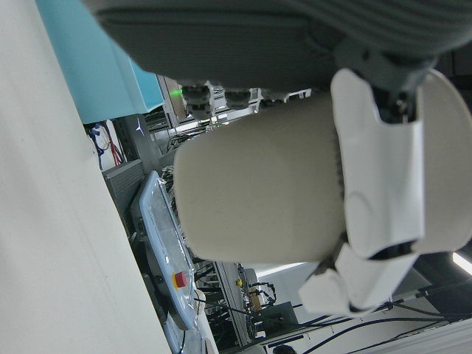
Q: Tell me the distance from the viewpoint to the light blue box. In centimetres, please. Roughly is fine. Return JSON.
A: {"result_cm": 48}
